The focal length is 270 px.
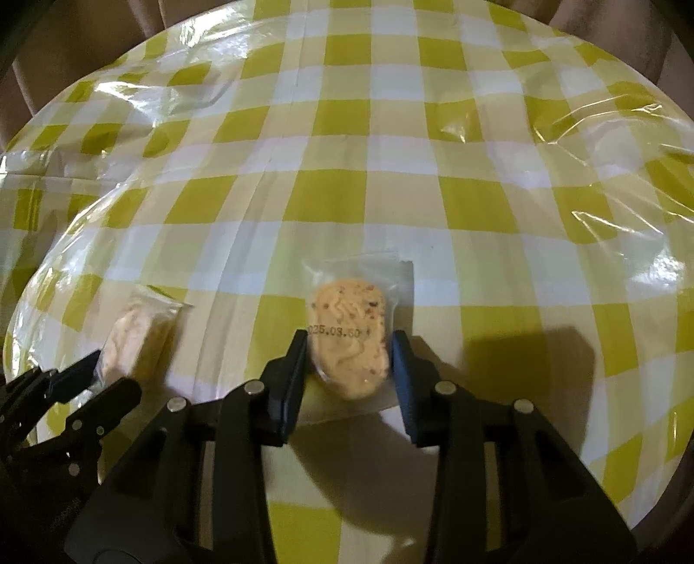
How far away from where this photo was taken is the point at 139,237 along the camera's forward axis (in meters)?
0.179

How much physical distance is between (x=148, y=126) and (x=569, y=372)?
0.496m

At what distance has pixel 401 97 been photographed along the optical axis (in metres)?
0.239

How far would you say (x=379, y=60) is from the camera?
239mm

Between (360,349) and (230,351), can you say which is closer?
(360,349)

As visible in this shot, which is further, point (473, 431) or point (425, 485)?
point (425, 485)

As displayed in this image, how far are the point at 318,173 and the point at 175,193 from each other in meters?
0.139

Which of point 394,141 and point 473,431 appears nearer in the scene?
point 473,431

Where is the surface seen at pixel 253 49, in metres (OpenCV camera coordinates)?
(-0.132, -0.296, 0.249)

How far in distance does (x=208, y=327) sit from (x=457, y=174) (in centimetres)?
21.4

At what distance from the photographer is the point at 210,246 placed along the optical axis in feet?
0.553

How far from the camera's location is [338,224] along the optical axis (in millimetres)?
174

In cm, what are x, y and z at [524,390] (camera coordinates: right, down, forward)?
(9.4, 6.6, 11.2)

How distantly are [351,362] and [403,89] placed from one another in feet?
0.904

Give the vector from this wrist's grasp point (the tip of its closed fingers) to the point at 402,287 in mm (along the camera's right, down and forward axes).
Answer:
(27, -26, 19)

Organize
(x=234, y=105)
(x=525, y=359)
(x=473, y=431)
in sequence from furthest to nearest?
(x=234, y=105)
(x=525, y=359)
(x=473, y=431)

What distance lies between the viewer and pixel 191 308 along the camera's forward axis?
0.144 metres

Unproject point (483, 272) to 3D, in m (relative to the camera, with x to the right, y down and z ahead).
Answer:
(0.081, 0.002, 0.152)

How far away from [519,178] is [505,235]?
76mm

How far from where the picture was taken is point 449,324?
0.136m

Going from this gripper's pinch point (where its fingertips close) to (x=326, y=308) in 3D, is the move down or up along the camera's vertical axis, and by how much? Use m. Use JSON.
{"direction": "up", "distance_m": 0.019}

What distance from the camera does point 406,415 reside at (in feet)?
0.251

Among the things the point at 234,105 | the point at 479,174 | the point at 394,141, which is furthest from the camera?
the point at 234,105

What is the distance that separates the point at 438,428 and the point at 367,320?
0.191 ft

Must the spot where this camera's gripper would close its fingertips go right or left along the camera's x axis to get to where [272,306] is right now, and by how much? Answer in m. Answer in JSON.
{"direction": "left", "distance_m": 0.046}

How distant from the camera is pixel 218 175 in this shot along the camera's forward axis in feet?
0.691

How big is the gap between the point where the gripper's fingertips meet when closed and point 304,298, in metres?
0.038
